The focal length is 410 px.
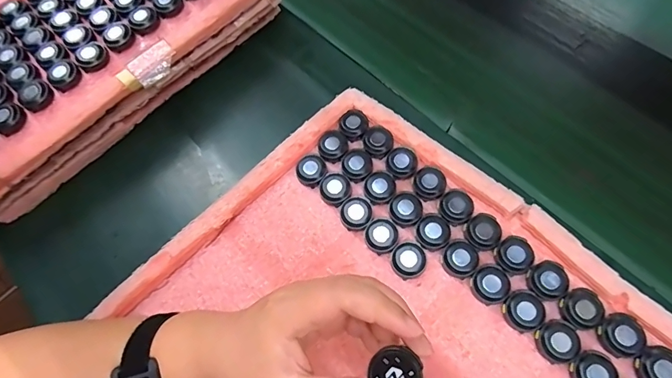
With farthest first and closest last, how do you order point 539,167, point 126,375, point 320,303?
point 539,167 → point 126,375 → point 320,303

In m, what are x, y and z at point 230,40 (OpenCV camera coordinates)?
(-0.117, -0.164, 0.450)

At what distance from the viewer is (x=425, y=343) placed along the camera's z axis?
22.0 cm

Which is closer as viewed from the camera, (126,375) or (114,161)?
(126,375)

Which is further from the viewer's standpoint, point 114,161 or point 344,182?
point 114,161

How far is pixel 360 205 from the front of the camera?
36.0 cm

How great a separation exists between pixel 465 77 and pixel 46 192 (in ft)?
1.52

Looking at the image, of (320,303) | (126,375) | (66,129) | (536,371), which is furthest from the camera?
(66,129)

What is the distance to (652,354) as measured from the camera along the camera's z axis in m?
0.29

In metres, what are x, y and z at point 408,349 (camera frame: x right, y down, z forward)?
(0.040, 0.088, 0.223)

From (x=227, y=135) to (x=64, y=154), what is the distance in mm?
160

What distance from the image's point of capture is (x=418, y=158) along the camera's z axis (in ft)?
1.24

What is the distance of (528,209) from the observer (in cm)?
34.5

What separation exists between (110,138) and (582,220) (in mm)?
483

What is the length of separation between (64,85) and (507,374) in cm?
46.6

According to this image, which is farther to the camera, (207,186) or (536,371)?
(207,186)

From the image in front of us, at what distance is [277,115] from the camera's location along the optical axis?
18.53 inches

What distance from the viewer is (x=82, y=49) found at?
1.296ft

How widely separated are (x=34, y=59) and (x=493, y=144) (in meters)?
0.47

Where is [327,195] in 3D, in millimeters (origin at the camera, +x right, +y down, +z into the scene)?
(-8, 5, 367)

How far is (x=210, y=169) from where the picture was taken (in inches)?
16.44

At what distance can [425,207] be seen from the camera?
36.1cm

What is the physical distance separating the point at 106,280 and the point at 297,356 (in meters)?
0.26
